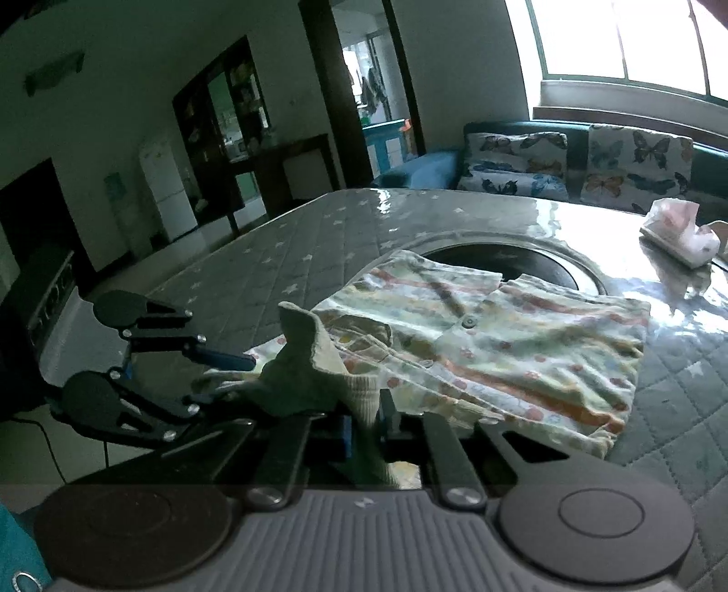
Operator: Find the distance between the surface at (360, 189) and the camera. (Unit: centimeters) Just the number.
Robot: 86.4
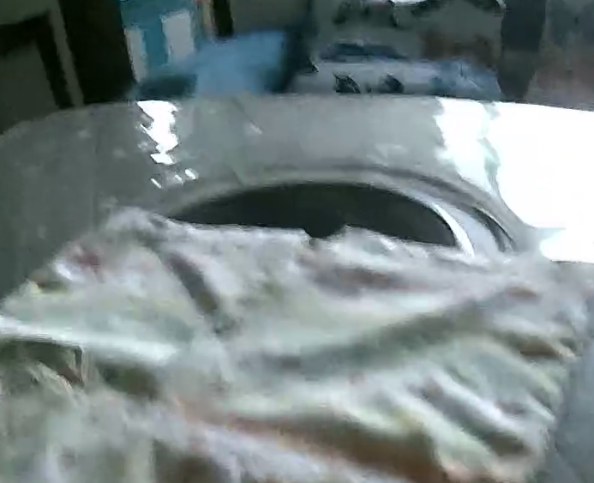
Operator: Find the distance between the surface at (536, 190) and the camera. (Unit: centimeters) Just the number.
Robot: 42.6
